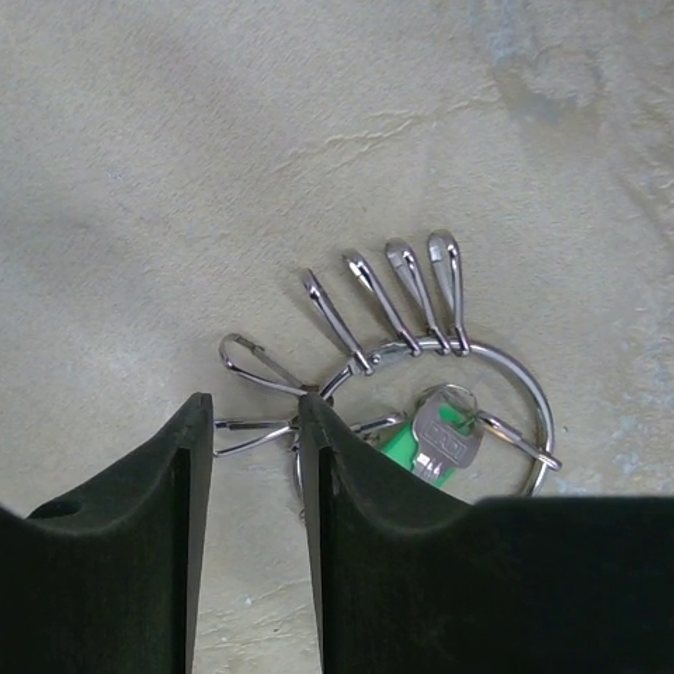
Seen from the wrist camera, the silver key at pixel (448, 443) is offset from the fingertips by 6.2 centimetres right.
